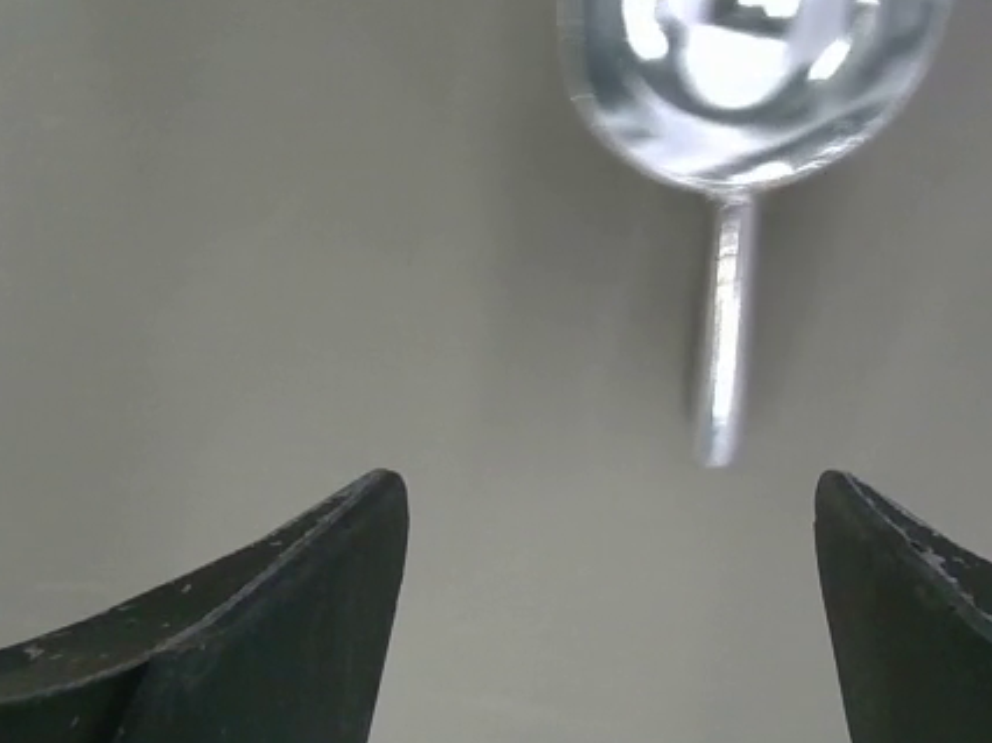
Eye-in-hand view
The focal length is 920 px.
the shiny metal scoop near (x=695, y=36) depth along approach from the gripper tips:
0.072m.
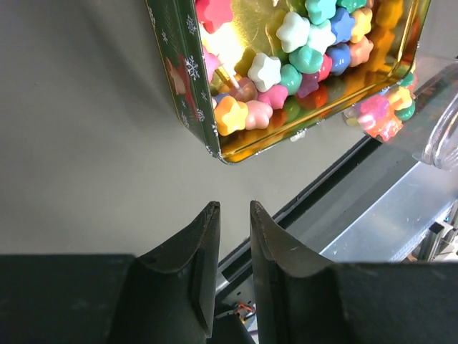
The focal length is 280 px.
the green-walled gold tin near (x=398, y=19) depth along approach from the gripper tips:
0.132m.
